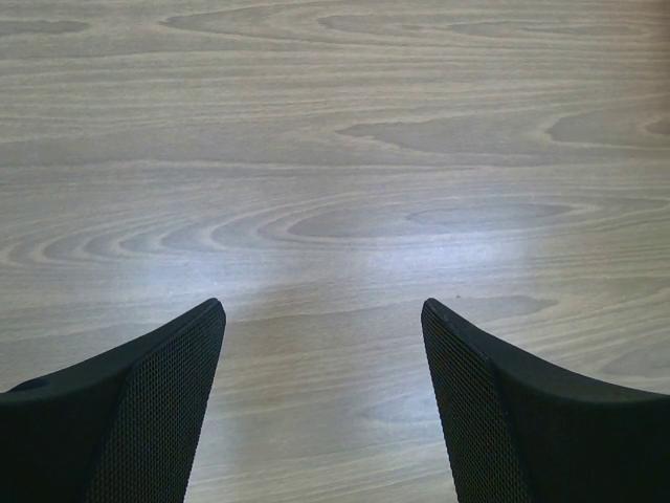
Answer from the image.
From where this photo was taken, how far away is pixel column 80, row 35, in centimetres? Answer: 29.8 centimetres
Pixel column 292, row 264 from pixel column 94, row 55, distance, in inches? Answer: 8.4 inches
